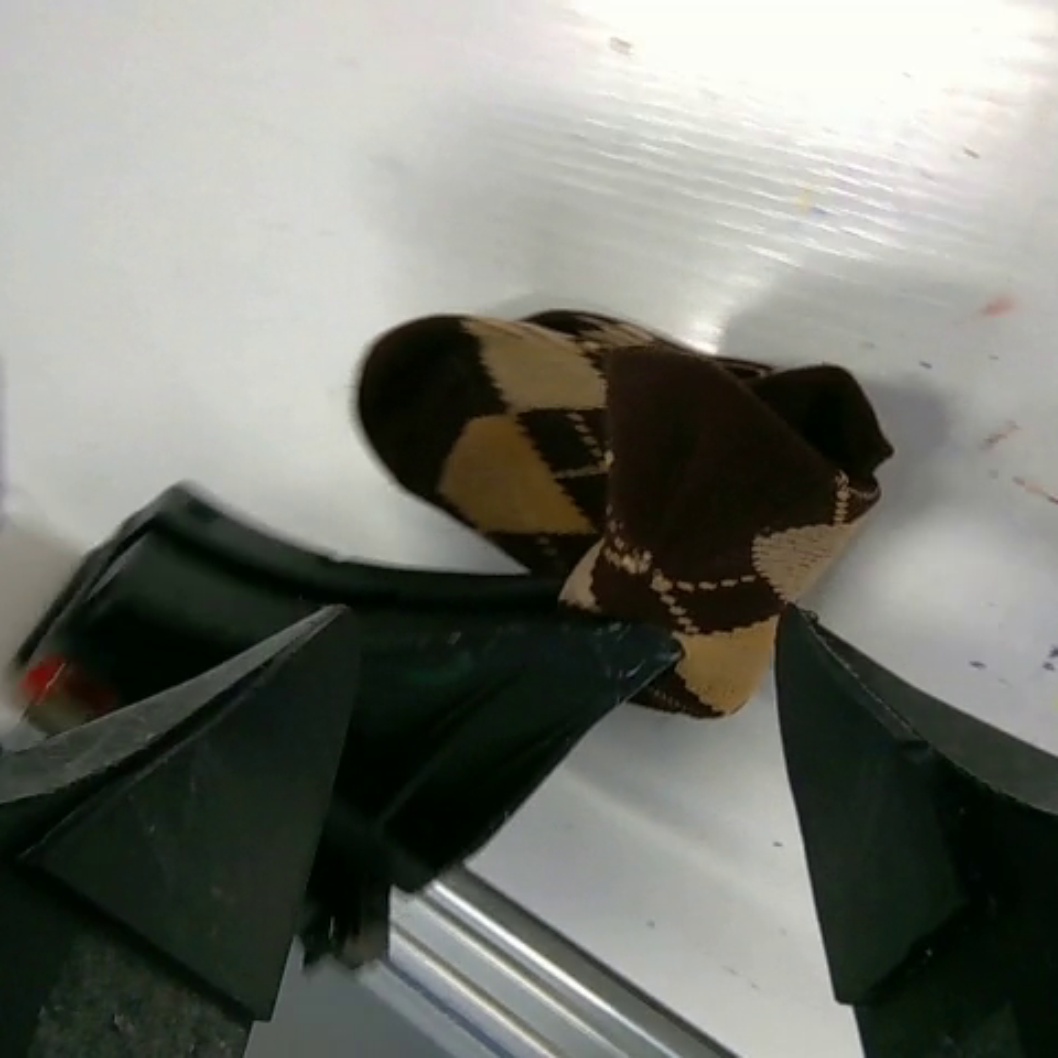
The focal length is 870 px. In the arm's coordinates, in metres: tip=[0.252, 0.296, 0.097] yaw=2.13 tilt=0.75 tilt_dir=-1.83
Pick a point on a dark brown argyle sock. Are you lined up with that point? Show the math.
Dark brown argyle sock: at (691, 486)
Spot straight below the gripper: (763, 494)
Gap right in the image: about 0.006 m (as if seen from straight overhead; perspective puts the point's pixel left of the landing spot)
Gap up in the image: about 0.017 m
Image right, in the arm's axes = (cos(yaw), sin(yaw)) = (cos(2.13), sin(2.13)) = (-0.531, 0.848)
Image up, in the arm's axes = (-sin(yaw), cos(yaw)) = (-0.848, -0.531)
Move = gap right * image right + gap up * image up = 0.006 * (-0.531, 0.848) + 0.017 * (-0.848, -0.531) = (-0.018, -0.004) m
Goal = tip + move = (0.252, 0.296) + (-0.018, -0.004) = (0.234, 0.292) m
Length of the move = sqrt((-0.018)^2 + (-0.004)^2) = 0.018 m
Lined up (within 0.02 m)? 0.018 < 0.02, so yes
